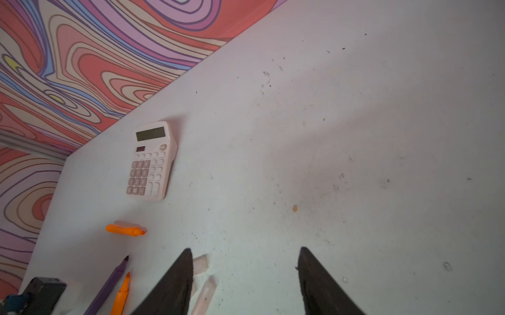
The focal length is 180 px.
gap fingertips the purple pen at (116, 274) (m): 0.345
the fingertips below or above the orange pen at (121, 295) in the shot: above
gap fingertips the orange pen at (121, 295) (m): 0.318
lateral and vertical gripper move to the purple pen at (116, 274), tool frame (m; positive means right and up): [-0.221, -0.230]
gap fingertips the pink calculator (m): 0.322
